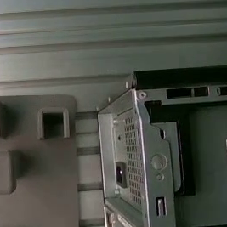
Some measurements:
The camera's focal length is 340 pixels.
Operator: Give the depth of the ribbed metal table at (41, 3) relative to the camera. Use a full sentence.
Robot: The camera is separated from the ribbed metal table at (41, 3) by 38.3 cm.
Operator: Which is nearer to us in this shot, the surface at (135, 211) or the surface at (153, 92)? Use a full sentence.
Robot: For the surface at (135, 211) versus the surface at (153, 92), closer to the camera is the surface at (153, 92).
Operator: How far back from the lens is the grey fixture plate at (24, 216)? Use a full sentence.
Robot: Relative to the camera, the grey fixture plate at (24, 216) sits at a depth of 35.0 cm.
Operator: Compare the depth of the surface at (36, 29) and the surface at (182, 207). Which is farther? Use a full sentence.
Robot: Measured from the camera, the farther of the surface at (36, 29) and the surface at (182, 207) is the surface at (36, 29).
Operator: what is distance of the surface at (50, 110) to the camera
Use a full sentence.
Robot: The camera sees the surface at (50, 110) at a depth of 32.9 cm.
